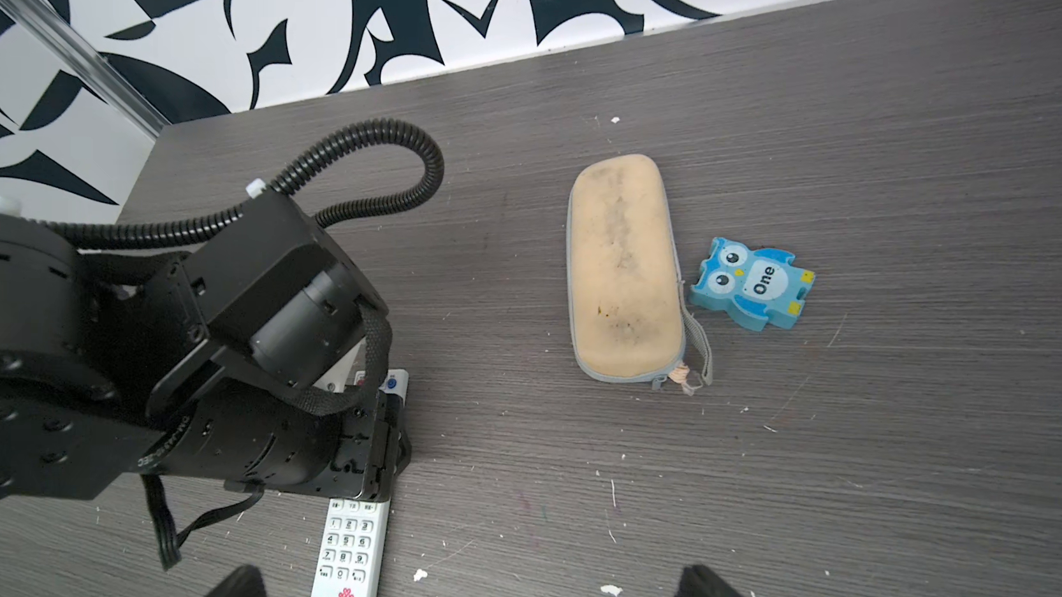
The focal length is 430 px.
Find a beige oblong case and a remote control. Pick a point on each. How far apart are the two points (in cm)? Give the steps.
Beige oblong case: at (625, 292), depth ≈ 30.5 cm
Remote control: at (354, 536), depth ≈ 32.9 cm
Offset across the image ≈ 26.4 cm
Depth offset = 32.9 - 30.5 = 2.4 cm
Distance = √(offset across the image² + depth offset²) = √(26.4² + 2.4²) = 26.5 cm
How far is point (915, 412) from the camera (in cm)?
26.6
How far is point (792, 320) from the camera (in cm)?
29.5
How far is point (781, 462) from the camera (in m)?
0.278
